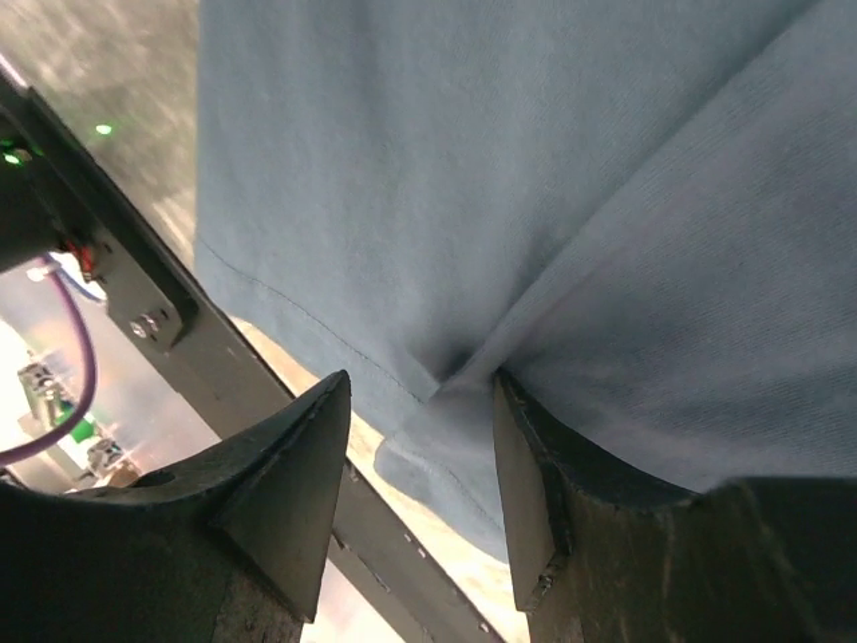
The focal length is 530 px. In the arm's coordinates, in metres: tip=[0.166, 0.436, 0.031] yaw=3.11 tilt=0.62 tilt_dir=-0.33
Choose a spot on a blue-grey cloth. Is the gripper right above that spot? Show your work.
Blue-grey cloth: pixel (591, 197)
Where the gripper would land: (438, 365)
Offset right in the picture ~ 0.034 m
Offset up in the picture ~ 0.062 m
Picture right, in the arm's axes = (cos(yaw), sin(yaw)) = (cos(3.11), sin(3.11)) = (-1.000, 0.032)
Picture up, in the arm's axes = (-sin(yaw), cos(yaw)) = (-0.032, -1.000)
Move = offset right * picture right + offset up * picture up = 0.034 * (-1.000, 0.032) + 0.062 * (-0.032, -1.000) = (-0.036, -0.061) m
Target = tip + move = (0.166, 0.436) + (-0.036, -0.061) = (0.130, 0.375) m
Distance to move = sqrt((-0.036)**2 + (-0.061)**2) = 0.071 m
Lined up (within 0.02 m)? 0.071 >= 0.02, so no
